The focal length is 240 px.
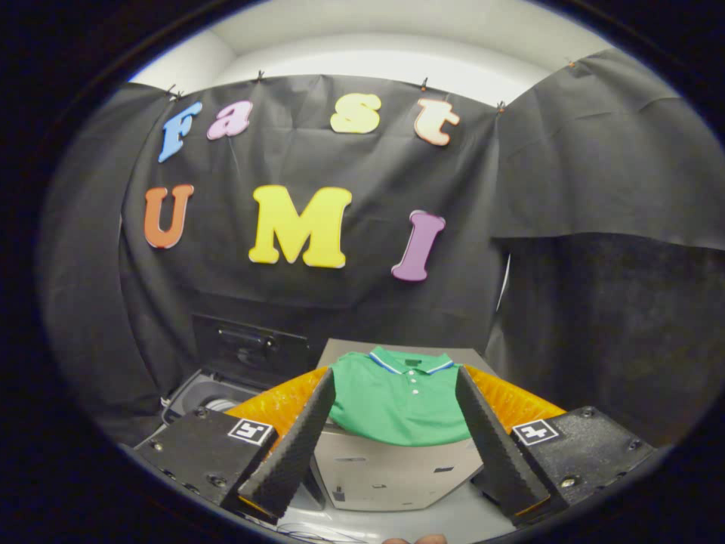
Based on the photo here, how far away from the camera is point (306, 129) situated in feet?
2.603

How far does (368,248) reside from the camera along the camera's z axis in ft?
2.874

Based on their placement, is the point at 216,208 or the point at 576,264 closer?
the point at 576,264

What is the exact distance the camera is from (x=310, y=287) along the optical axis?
35.05 inches

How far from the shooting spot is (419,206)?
33.77 inches

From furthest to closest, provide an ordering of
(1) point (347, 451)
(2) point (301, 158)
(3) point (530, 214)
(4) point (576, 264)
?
(2) point (301, 158)
(3) point (530, 214)
(4) point (576, 264)
(1) point (347, 451)

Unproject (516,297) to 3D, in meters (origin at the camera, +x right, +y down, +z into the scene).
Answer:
(0.547, 0.105, 0.745)

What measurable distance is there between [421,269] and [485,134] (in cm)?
77.5

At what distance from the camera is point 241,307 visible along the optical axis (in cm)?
89.1

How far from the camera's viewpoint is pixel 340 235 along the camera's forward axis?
2.836 ft

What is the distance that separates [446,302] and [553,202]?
1.917ft

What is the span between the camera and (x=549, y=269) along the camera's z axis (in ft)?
1.937

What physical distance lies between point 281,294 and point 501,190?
3.204 feet

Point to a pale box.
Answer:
(393, 472)

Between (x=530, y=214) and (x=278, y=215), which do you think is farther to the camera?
(x=278, y=215)

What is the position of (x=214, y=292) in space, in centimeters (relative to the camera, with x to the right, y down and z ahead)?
(-63.2, 9.1, 88.1)

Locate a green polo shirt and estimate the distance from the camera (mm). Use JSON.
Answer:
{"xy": [397, 400], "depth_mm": 318}

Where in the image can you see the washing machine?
(212,393)

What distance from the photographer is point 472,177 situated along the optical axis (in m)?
0.844

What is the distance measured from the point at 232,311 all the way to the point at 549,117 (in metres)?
1.465
